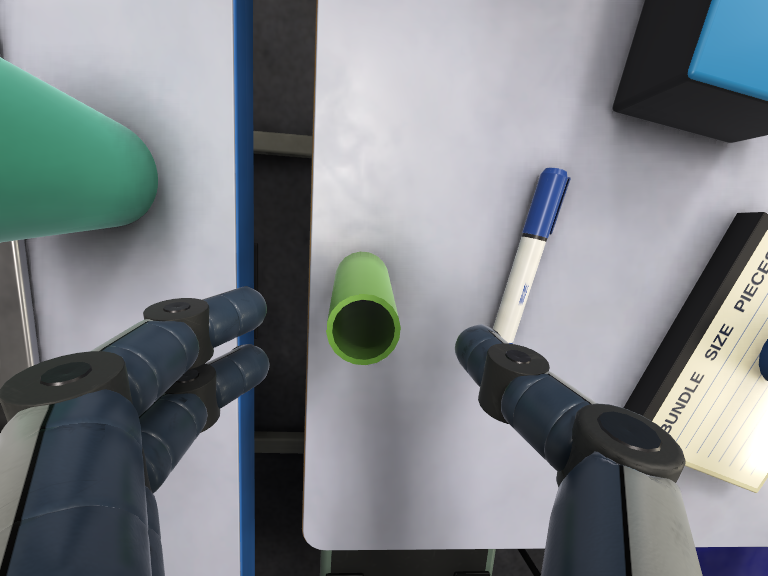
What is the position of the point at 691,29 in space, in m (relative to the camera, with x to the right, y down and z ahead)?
(0.170, -0.143, 0.185)

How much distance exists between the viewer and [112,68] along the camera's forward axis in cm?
21.4

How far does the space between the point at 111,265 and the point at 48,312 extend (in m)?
0.058

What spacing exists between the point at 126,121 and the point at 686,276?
0.425m

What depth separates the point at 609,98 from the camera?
239mm

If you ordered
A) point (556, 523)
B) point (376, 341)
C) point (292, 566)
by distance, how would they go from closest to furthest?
point (556, 523) → point (376, 341) → point (292, 566)

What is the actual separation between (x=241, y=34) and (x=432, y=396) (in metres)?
0.296

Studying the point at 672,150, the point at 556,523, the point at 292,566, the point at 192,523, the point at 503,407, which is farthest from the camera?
the point at 292,566

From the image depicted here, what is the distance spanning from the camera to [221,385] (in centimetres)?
10.8

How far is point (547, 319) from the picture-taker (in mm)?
267

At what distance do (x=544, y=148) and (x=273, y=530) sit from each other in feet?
4.611

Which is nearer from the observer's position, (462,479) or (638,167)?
(638,167)

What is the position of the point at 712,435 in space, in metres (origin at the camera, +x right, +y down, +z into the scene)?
(0.270, 0.121, 0.277)

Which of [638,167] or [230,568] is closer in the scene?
[638,167]

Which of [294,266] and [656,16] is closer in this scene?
[656,16]

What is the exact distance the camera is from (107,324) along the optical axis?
24.4cm

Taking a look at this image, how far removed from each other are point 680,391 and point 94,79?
47.5 centimetres

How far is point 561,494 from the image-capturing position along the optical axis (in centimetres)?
6.6

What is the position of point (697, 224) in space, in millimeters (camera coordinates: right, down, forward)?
(243, -49, 261)

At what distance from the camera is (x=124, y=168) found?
191 millimetres

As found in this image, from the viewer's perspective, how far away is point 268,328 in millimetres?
1028

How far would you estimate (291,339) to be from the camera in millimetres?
1039

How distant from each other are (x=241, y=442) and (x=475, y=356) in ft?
0.786
